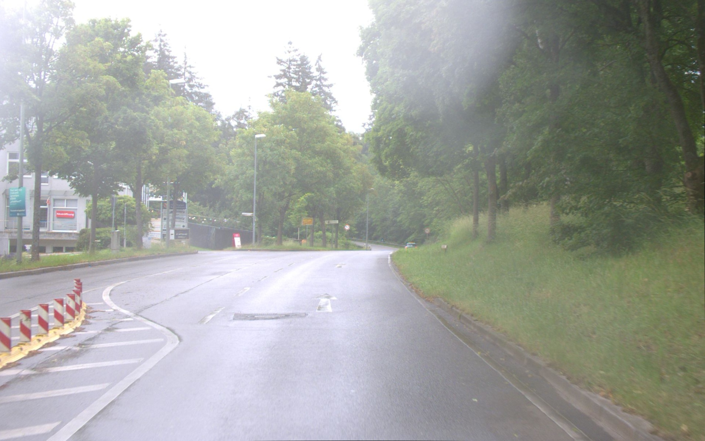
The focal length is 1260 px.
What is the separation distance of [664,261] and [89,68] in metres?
24.4

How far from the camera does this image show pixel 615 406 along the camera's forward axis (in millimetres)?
9127

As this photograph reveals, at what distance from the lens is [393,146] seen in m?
61.0

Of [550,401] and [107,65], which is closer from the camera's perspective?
[550,401]

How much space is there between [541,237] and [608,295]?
1485 cm

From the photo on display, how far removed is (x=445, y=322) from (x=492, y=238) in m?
24.8

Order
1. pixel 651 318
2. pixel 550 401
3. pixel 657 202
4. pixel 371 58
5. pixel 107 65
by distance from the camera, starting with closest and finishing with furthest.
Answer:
pixel 550 401 → pixel 651 318 → pixel 657 202 → pixel 107 65 → pixel 371 58

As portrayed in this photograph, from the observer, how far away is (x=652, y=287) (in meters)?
16.2

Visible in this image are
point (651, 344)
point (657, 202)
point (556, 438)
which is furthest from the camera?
point (657, 202)

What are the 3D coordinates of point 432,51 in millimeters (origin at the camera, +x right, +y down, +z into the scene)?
(1907, -3767, 29046)

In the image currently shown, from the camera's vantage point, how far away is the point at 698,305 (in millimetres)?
13649

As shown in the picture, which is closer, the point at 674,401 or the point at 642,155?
the point at 674,401

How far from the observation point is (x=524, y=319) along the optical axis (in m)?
14.9

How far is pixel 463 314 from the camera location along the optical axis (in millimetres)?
18415

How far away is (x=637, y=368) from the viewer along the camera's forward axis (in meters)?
10.2

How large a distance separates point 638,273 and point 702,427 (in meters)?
10.6

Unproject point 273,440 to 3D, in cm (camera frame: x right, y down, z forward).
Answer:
(-52, 150, 849)

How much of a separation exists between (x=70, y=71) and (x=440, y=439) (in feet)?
104

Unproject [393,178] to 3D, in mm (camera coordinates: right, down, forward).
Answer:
(2125, -1859, 62117)

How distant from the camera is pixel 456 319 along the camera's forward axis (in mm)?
19121

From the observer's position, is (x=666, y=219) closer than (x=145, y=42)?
Yes

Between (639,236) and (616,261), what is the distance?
661 millimetres

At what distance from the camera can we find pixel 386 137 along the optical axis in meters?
60.1
